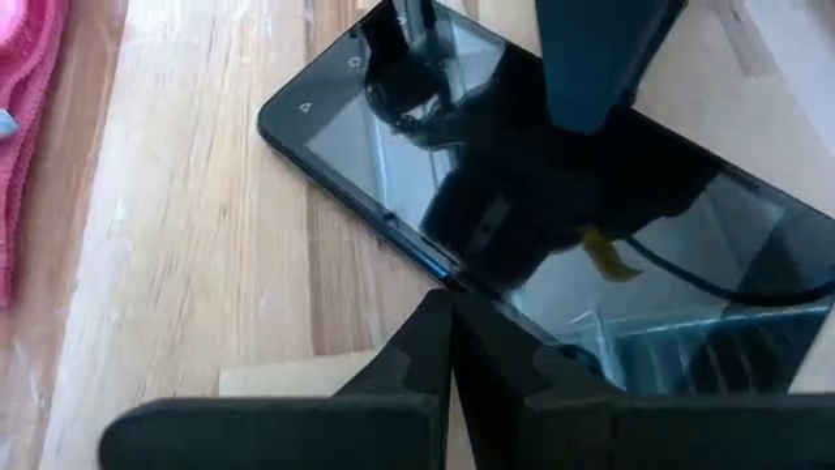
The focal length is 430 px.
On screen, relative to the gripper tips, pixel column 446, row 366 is lower.
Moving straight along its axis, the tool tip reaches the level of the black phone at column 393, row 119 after 4.8 cm.
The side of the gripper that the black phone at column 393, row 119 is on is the left.
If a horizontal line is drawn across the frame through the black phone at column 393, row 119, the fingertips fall below it.
